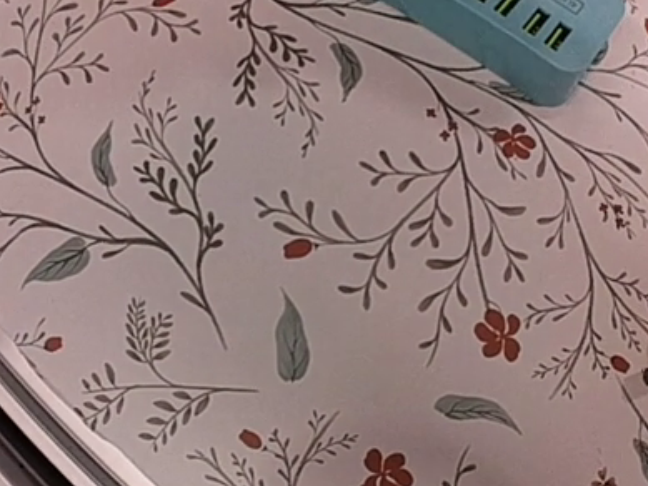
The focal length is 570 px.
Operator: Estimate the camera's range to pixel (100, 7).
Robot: About 239 millimeters.
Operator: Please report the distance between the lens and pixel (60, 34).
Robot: Pixel (60, 34) sits about 238 millimeters away.
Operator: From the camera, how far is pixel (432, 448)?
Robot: That's 185 millimeters.
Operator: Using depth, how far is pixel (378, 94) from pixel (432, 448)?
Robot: My estimate is 134 millimeters.
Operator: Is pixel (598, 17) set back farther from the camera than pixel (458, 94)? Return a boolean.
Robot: false
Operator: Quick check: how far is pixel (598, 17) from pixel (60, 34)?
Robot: Best guess: 232 millimeters.
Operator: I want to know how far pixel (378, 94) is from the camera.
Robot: Its depth is about 216 millimeters.
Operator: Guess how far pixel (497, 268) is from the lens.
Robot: Roughly 197 millimeters from the viewpoint.
